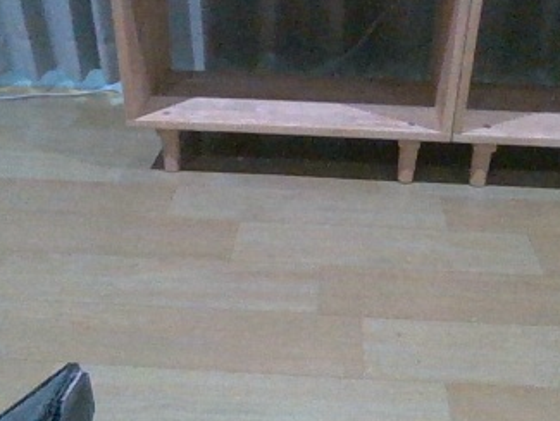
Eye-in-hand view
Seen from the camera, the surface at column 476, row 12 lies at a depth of 45.3in.
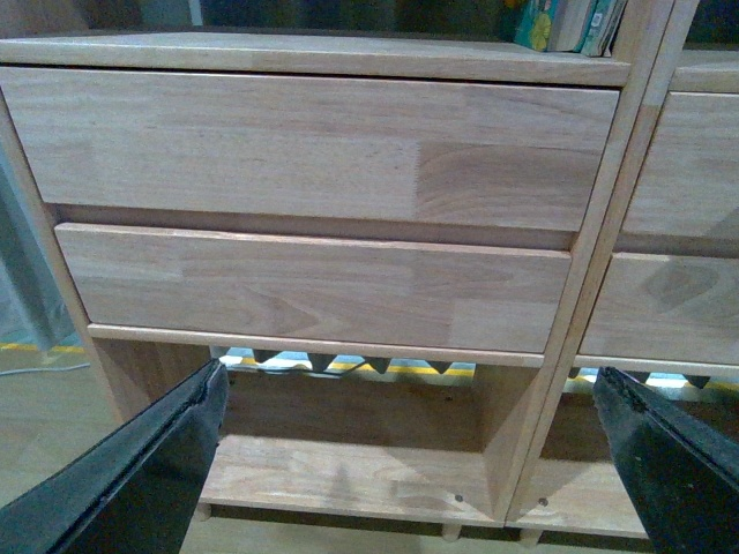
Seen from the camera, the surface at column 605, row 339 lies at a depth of 20.2in.
